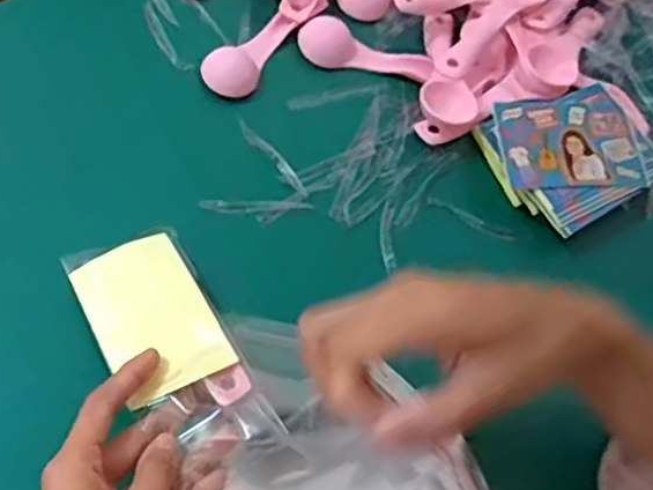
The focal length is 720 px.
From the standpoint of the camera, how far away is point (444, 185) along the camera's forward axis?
485 mm

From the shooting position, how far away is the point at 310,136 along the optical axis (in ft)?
1.554

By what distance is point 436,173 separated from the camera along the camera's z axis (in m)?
0.486

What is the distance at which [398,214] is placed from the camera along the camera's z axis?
464 millimetres

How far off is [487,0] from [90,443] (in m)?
0.390

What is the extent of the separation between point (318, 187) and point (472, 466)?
185 millimetres

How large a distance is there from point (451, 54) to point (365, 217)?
13.3 centimetres

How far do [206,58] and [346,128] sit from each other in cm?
10.0

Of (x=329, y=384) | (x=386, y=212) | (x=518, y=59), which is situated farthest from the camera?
(x=518, y=59)

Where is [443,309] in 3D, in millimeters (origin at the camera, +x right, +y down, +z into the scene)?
(41, 25, 278)

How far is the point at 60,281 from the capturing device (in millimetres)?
377

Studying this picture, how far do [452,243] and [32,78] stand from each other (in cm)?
29.1

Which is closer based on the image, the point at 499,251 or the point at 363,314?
the point at 363,314

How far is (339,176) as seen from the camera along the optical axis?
0.465m

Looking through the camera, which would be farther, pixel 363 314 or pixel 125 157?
pixel 125 157

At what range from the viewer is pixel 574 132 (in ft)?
1.604

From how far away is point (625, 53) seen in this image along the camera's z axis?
1.816 feet

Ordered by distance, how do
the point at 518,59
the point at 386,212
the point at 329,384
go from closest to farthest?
the point at 329,384, the point at 386,212, the point at 518,59

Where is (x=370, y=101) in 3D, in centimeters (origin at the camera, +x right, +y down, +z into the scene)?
(2.5, -9.2, 49.9)

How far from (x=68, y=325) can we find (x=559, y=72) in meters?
0.350

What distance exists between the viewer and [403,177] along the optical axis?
47.5 cm

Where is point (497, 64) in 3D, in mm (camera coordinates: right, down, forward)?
(106, -114, 514)

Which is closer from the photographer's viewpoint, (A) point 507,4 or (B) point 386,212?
(B) point 386,212
